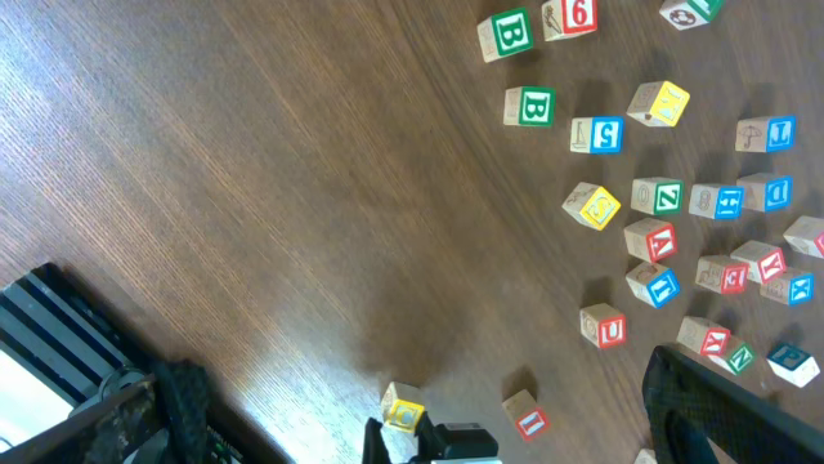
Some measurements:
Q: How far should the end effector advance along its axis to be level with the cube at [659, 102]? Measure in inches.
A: About 11.9 inches.
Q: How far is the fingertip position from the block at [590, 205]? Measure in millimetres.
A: About 322 millimetres.
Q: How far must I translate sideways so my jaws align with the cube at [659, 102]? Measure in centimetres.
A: Right: 21.4 centimetres.
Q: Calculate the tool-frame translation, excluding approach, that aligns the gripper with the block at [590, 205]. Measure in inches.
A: Right: 6.2 inches / down: 2.7 inches.
